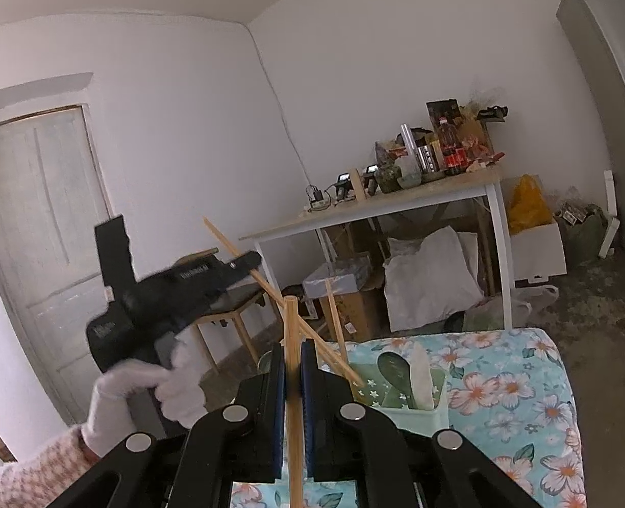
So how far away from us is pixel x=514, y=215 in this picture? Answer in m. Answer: Looks like 1.573 meters.
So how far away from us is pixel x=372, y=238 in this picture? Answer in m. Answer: Looks like 2.243 meters.
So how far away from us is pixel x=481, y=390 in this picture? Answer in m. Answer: Looks like 0.358 meters.
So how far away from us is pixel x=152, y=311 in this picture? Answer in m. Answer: Looks like 0.198 meters.
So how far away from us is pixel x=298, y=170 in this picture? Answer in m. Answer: Looks like 2.792 meters.
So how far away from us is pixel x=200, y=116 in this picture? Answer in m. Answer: Looks like 2.099 meters.
